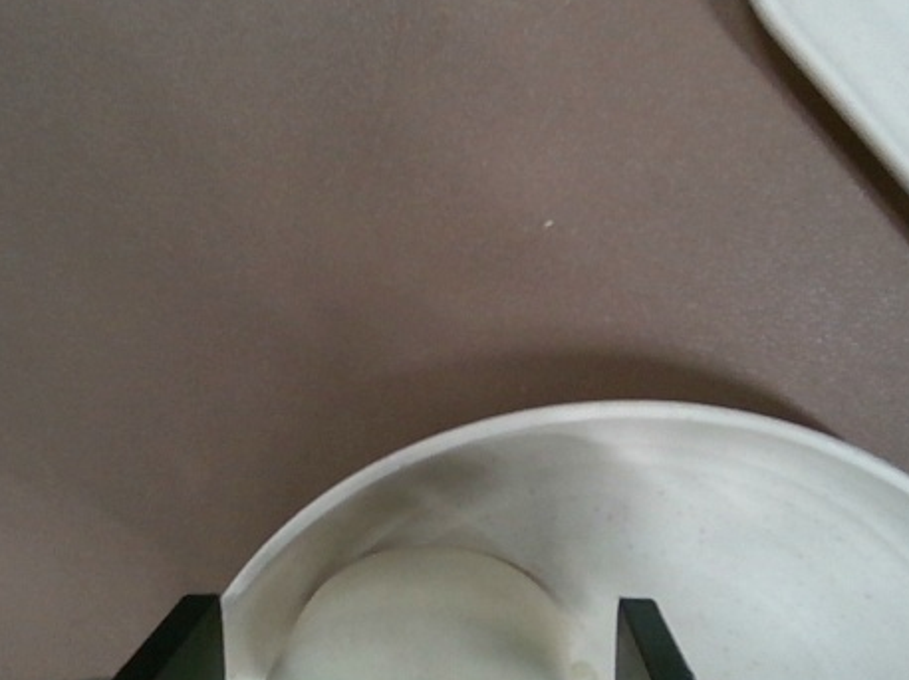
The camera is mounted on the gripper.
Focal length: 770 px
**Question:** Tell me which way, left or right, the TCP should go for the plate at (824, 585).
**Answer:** The plate at (824, 585)? right.

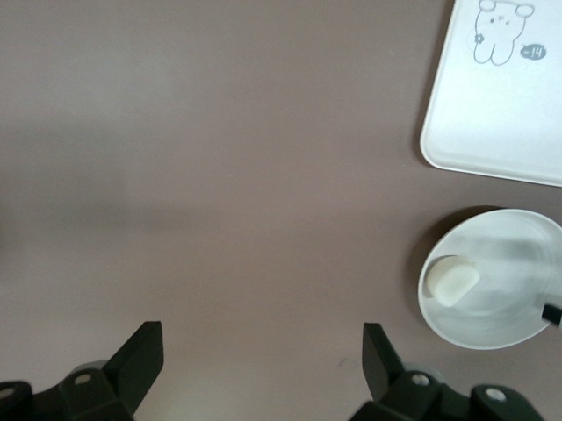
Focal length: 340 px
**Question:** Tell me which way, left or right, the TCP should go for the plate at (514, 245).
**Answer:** The plate at (514, 245)? right.

